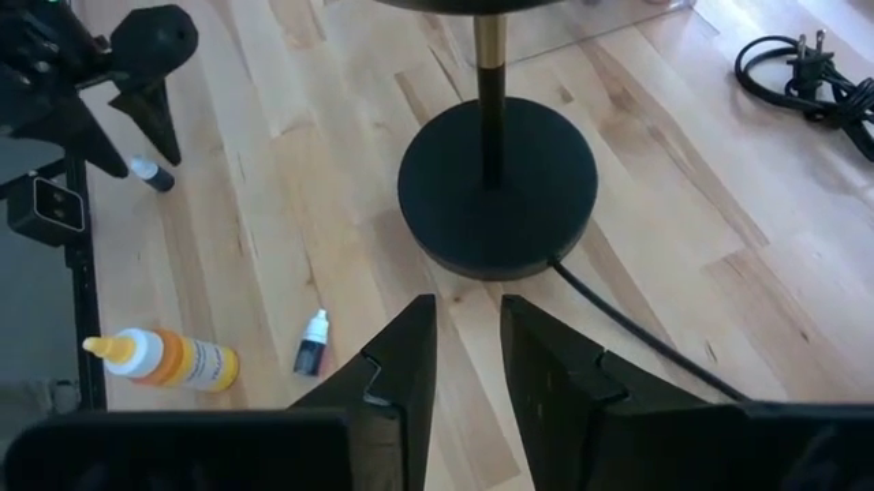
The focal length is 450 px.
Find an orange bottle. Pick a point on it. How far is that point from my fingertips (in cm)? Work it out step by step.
Where the fingertips would meet: at (479, 318), depth ≈ 10.9 cm
Orange bottle: at (156, 356), depth ≈ 26.3 cm
Forward = object depth - fingertip depth = 26.3 - 10.9 = 15.4 cm
Right of the fingertips ≈ -17.7 cm
Down from the fingertips ≈ 4.9 cm
Total distance = √(forward² + right² + down²) = √(15.4² + (-17.7)² + 4.9²) = 24.0 cm
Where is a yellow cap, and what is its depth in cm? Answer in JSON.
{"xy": [114, 348], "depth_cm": 24.5}
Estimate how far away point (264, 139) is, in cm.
42.1
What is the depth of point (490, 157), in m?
0.306
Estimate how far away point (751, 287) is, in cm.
30.7
